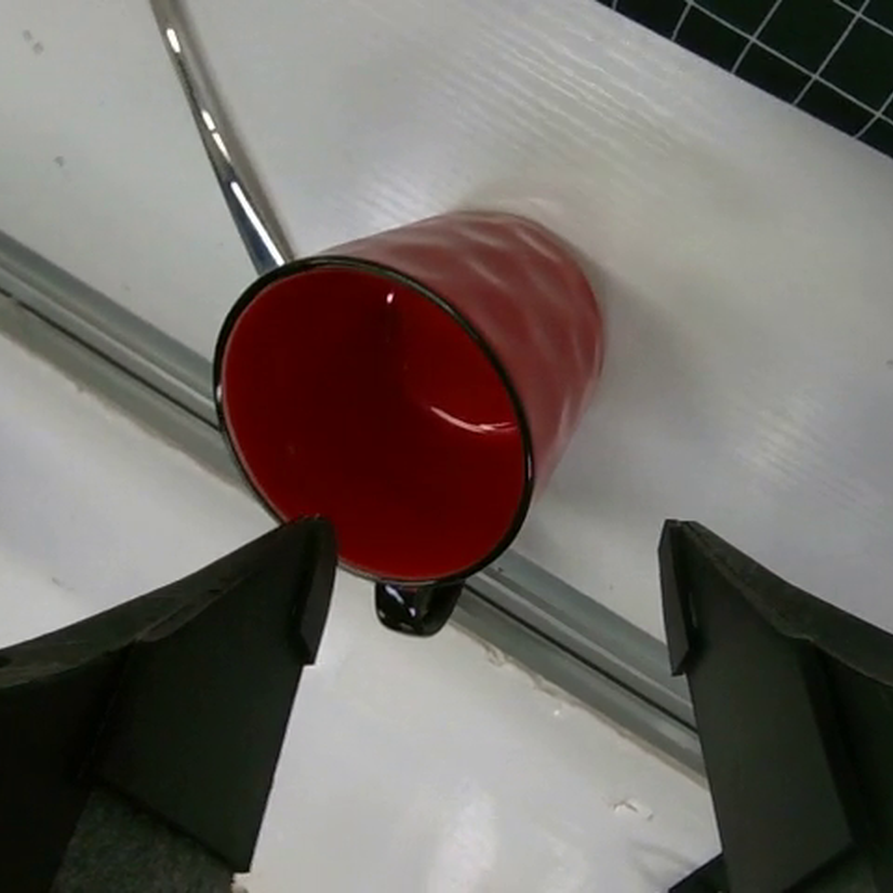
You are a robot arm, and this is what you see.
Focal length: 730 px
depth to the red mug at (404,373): 26 cm.
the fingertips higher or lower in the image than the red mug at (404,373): Lower.
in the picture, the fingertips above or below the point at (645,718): Above.
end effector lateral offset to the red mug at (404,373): Left by 4 cm.
